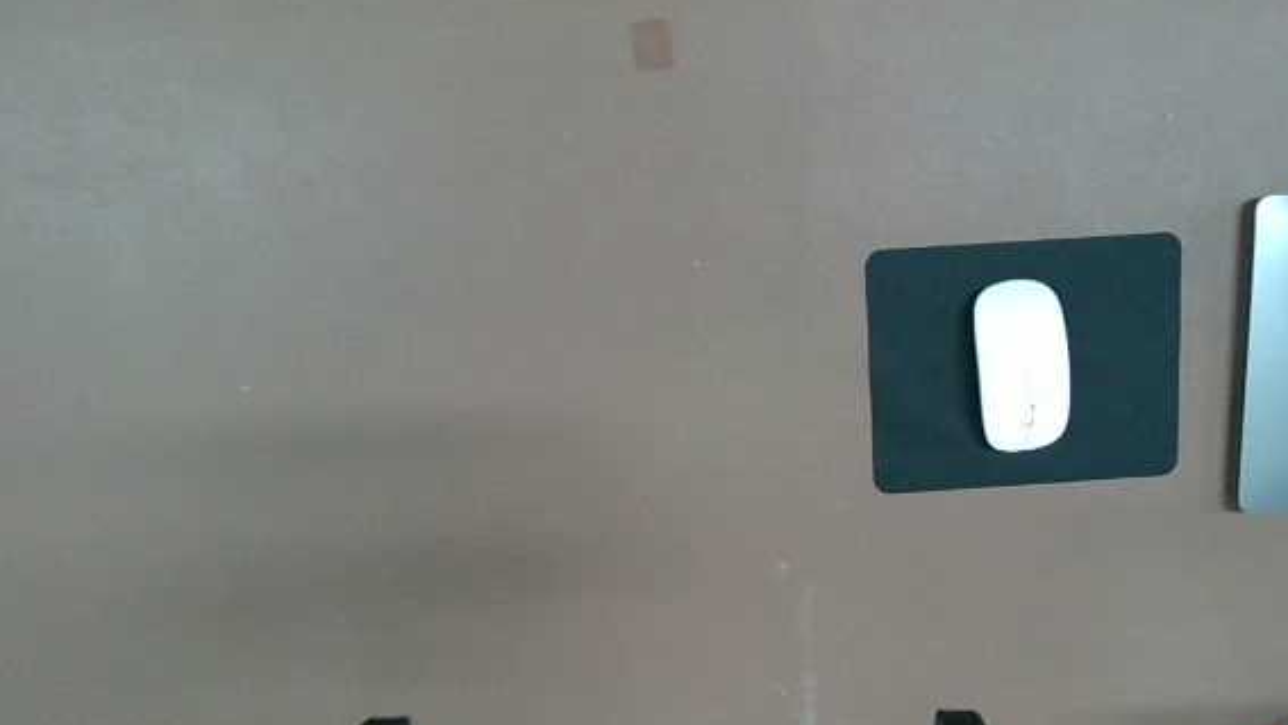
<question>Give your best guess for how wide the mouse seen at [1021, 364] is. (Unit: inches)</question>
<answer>2.3</answer>
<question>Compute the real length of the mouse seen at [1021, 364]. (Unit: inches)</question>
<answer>4.4</answer>
